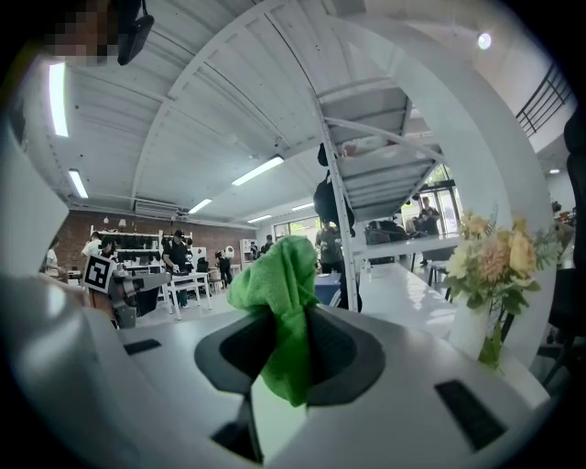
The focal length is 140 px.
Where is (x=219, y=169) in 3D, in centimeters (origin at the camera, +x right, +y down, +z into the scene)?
(-160.4, -139.8, 252.7)

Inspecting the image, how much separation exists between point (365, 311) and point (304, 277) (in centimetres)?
87.8

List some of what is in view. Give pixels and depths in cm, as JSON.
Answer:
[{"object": "cloth", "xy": [279, 303], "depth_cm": 9.7}]

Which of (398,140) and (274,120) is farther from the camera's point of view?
(274,120)

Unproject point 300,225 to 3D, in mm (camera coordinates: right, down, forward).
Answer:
(208, -329, 4925)

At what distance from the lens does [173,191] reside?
2820mm

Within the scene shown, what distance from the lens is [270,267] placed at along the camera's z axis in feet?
0.336

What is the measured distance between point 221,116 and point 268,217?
3743 mm

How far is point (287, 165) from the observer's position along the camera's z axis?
2846 mm

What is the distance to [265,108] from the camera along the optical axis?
144.6 cm

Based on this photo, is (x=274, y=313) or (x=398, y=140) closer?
(x=274, y=313)

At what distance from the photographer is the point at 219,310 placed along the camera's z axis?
2.411 metres

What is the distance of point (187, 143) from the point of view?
5.420 feet

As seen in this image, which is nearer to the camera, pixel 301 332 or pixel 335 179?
pixel 301 332

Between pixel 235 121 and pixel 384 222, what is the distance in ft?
7.654

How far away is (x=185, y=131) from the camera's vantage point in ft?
4.681

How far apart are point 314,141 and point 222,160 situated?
1.768 meters

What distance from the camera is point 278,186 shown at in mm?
3724
